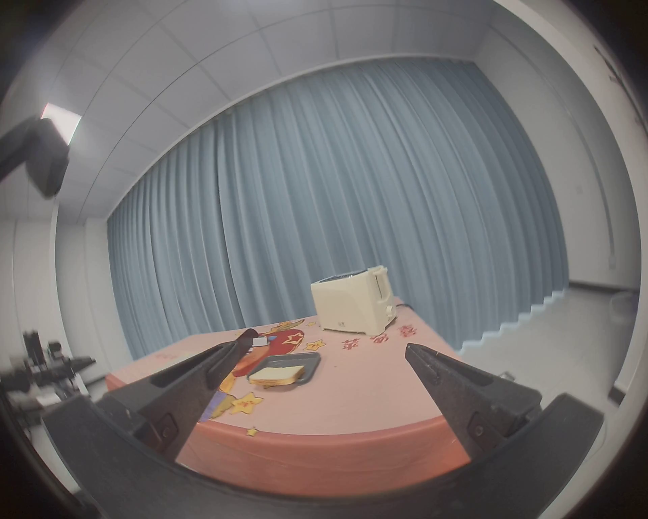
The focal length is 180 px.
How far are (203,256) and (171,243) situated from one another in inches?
21.23

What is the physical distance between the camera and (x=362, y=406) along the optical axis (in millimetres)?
201

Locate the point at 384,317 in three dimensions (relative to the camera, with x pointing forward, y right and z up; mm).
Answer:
(428, 157, -151)

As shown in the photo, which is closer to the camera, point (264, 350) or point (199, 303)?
point (264, 350)

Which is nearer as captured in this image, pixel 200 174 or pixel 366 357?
pixel 366 357

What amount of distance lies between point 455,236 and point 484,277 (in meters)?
0.427

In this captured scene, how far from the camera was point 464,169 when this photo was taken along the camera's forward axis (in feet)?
3.529

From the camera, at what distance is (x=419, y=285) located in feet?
3.791

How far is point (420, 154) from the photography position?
44.66 inches

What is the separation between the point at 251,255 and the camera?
1.320 meters

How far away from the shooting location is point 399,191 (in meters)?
1.162

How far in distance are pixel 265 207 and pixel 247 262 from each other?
462 mm

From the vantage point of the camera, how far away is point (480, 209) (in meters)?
1.065

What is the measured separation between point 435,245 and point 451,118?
1.201 meters

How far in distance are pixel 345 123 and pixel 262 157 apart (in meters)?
0.762

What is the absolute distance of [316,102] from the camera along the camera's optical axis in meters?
1.269

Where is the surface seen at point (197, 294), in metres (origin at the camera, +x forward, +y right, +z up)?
(1.419, -1.189, -0.340)

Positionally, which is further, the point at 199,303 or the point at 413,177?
the point at 199,303

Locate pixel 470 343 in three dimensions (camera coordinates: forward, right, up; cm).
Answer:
(107.2, 119.2, -68.3)

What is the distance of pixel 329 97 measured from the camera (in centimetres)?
124.8

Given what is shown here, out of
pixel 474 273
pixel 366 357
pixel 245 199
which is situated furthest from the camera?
pixel 245 199

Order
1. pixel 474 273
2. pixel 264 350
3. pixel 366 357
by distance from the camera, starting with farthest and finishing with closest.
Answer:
pixel 474 273, pixel 264 350, pixel 366 357

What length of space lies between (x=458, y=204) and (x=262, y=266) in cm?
160.0
